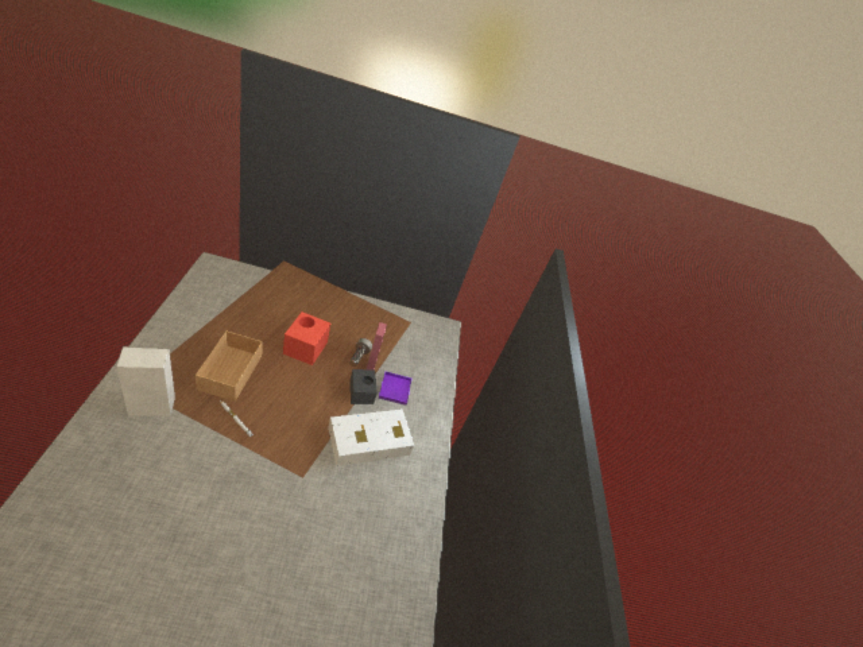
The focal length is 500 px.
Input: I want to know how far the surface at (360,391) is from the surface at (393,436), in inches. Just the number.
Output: 4.8
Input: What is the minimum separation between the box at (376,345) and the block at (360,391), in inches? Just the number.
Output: 0.9
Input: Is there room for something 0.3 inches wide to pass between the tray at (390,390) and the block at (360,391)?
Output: Yep
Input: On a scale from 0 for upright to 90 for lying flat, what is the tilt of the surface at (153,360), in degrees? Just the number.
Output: 88
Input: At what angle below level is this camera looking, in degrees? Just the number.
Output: 41
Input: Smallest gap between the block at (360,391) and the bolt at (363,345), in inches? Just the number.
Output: 1.2
